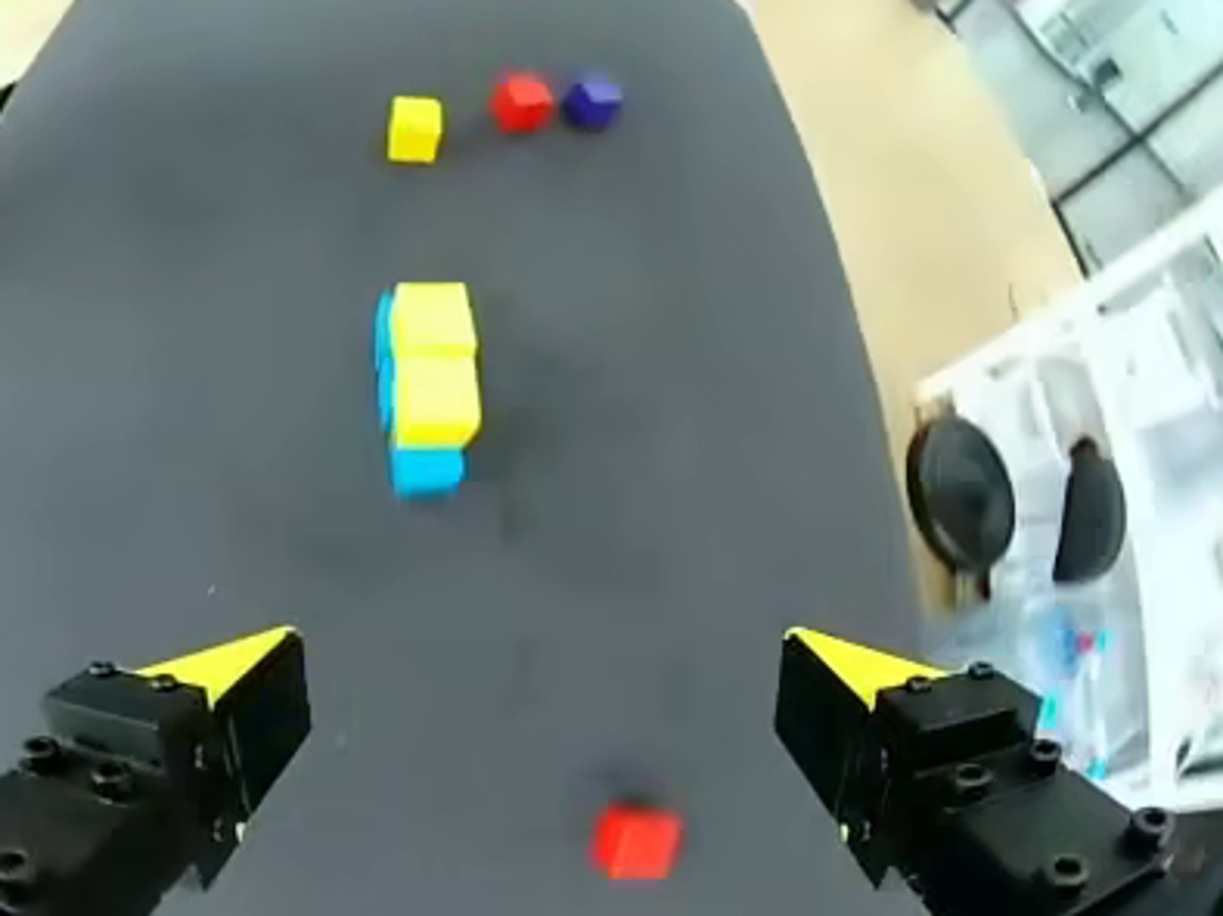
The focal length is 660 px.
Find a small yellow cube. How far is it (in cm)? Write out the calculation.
Pixel: (433, 321)
Endpoints: (392, 321), (473, 321)
Size in the image = 473 - 392 = 81 px
Physical size ≈ 3.4 cm
Distance = focal length * physical size / size in the image = 660 * 3.4 / 81 = 27.7 cm
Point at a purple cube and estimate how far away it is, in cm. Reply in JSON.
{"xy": [591, 104], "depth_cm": 45.1}
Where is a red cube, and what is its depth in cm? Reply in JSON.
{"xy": [523, 104], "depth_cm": 42.2}
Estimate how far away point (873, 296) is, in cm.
172.0
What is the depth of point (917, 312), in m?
1.771
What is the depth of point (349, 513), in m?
0.312
